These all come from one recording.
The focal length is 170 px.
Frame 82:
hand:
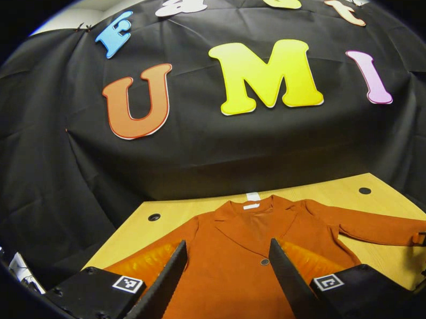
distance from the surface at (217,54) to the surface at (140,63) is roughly 31.4 cm
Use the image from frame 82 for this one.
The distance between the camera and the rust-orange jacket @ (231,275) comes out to 28.5 cm.
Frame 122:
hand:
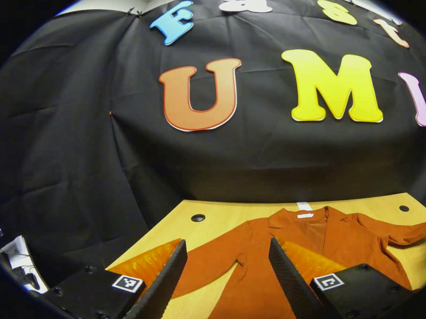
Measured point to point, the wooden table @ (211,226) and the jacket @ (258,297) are 33.2 cm apart.
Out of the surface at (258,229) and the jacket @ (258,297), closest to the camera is the jacket @ (258,297).
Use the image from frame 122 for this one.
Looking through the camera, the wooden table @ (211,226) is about 53.3 cm away.
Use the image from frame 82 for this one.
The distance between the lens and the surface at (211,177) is 64.0 cm.
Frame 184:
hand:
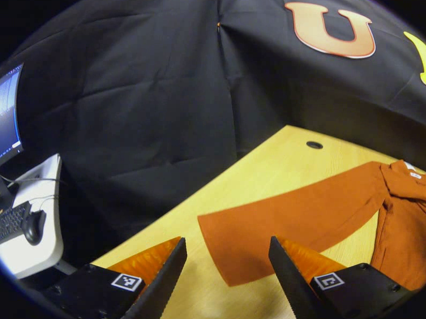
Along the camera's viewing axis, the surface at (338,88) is 38.5 cm out.
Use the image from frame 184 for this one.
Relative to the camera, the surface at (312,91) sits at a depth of 46.0 cm.
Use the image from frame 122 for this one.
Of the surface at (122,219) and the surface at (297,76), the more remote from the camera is the surface at (122,219).
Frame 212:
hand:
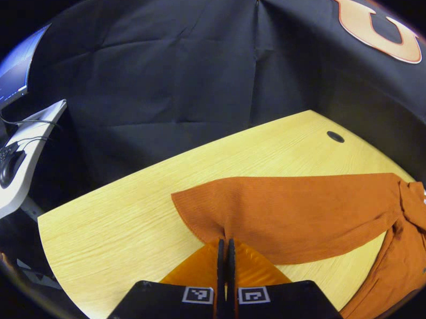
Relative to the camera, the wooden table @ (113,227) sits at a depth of 15.8 cm.
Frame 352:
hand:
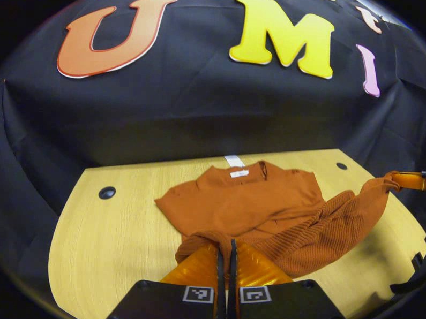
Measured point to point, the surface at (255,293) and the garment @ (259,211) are 31.9 cm apart.
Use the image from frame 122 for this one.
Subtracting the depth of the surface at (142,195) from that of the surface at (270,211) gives -19.5 cm.
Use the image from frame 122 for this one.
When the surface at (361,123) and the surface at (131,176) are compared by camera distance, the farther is the surface at (131,176).
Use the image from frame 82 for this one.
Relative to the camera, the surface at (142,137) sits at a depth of 61.4 cm.
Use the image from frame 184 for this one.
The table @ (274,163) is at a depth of 38.6 cm.
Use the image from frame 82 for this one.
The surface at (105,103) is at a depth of 60.3 cm.
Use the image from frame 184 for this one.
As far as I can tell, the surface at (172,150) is 62.3 cm from the camera.
